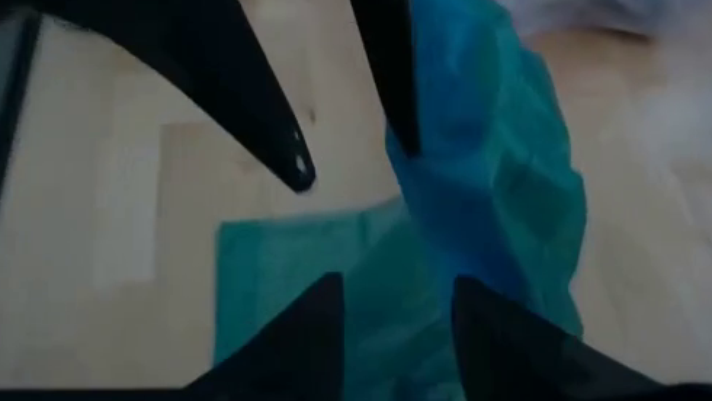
From the point at (x=455, y=115), how far is the bag at (x=446, y=84)? Reply in plain English.

Measured in 3D, the distance from the point at (x=455, y=115) to the bag at (x=446, y=84) is 9 millimeters.

From the camera, how far is the bag at (x=446, y=84)? Reply in plain English.

The bag at (x=446, y=84) is at a depth of 126 millimeters.

What's the distance to the point at (x=603, y=342) from the camera position? Reply in plain English.

From the lens, the point at (x=603, y=342) is about 311 millimeters away.

Say whether the point at (x=452, y=398) sits closer to the lens than the point at (x=279, y=352) does. True or false?

False

How much distance separates the camera from the point at (x=455, y=115)? Reply in plain English.

The scene depth at the point at (x=455, y=115) is 128 millimeters.

Which one is more distant from the lens: the point at (x=115, y=64) or the point at (x=179, y=231)? Reply in plain English.

Between the point at (x=115, y=64) and the point at (x=179, y=231), the object deeper in the scene is the point at (x=115, y=64).

camera to the point at (x=73, y=294) distance pls
Reply in plain English.

Relative to the camera, the point at (x=73, y=294) sits at a depth of 333 millimeters.

